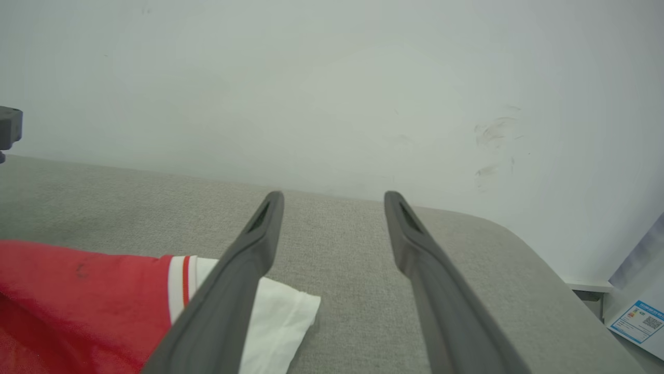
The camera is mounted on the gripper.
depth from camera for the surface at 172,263 About 180mm
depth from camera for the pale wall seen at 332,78 About 518mm
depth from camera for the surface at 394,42 About 484mm
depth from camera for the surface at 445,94 About 521mm
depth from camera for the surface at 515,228 About 660mm
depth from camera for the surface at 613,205 About 617mm
